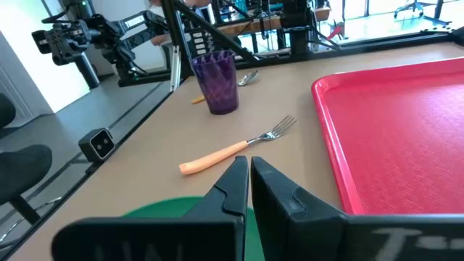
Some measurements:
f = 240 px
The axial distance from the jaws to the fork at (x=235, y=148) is 24 centimeters.
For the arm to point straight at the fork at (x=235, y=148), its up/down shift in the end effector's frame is 10 centimeters down.
